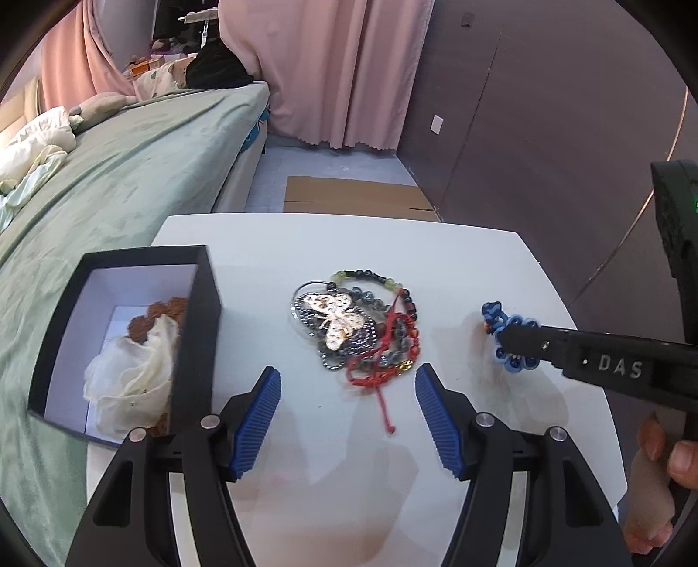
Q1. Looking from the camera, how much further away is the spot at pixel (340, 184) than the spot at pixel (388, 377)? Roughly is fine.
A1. ~42 inches

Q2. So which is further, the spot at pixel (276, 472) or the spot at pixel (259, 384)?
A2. the spot at pixel (276, 472)

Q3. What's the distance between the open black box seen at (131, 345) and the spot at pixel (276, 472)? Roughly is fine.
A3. ~4 inches

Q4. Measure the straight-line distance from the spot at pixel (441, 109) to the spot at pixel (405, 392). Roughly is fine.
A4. ~53 inches

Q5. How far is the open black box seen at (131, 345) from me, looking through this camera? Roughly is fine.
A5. ~4 inches

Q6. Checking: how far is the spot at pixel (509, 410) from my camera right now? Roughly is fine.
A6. ~6 inches

